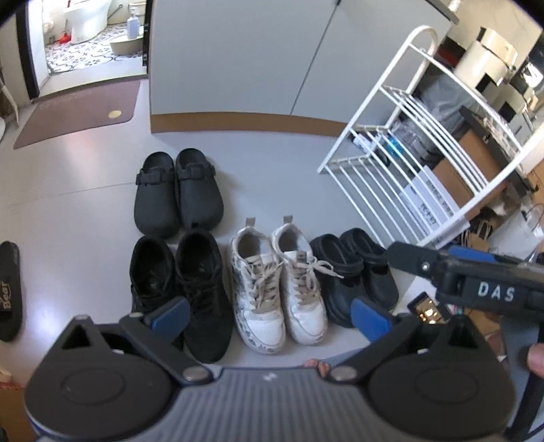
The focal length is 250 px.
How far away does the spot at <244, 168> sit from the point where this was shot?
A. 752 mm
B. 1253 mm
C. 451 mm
A

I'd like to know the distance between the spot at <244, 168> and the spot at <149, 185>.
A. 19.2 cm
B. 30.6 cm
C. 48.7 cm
B

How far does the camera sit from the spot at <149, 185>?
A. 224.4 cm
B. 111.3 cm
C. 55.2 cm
C

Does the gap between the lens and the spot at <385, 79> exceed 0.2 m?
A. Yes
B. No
A

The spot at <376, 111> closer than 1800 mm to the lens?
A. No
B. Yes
B

